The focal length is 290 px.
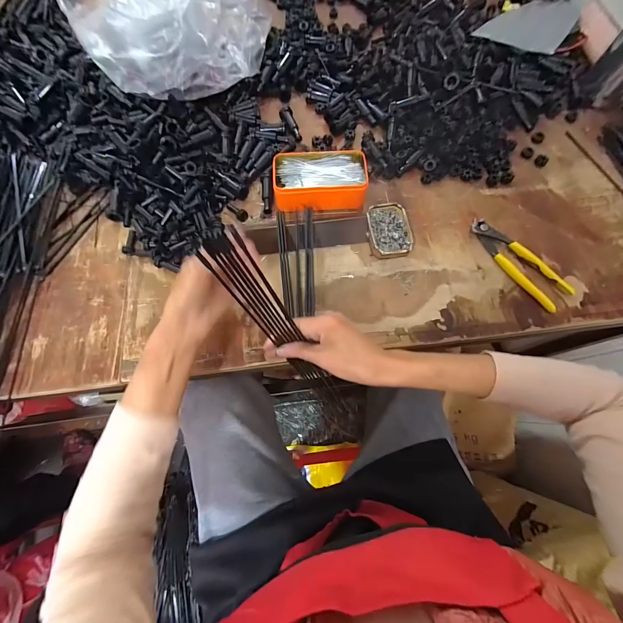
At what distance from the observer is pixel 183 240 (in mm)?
441

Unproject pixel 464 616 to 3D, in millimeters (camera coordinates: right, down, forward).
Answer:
(95, 190, 183)

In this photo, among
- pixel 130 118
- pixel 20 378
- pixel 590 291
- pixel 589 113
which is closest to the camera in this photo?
pixel 20 378

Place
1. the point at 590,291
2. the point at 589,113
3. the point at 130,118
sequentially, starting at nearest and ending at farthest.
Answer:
the point at 590,291
the point at 130,118
the point at 589,113

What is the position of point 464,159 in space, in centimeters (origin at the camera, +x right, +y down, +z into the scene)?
(25.2, -24.9, 48.3)

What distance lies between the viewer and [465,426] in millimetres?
928

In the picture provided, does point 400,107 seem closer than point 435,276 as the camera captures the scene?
No

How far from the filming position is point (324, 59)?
0.562m

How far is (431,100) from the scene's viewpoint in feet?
1.721

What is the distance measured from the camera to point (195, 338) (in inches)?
13.20

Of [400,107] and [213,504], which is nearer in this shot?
[213,504]

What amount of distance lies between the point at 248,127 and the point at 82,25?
250mm

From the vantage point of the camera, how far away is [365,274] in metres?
0.444

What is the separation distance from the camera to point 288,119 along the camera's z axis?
520 mm

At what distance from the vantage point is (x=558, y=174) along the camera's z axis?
0.494 meters

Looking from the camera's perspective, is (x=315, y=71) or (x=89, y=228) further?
(x=315, y=71)

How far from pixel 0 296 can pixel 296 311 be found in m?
0.409

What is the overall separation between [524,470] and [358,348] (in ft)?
3.034

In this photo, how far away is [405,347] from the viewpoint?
0.406 meters

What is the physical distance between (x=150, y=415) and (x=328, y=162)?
0.426 meters

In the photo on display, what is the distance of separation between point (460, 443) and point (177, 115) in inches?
44.37

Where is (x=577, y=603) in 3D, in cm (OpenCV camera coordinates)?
(15.6, 17.1, 17.3)

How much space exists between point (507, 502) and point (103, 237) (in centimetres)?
107.2
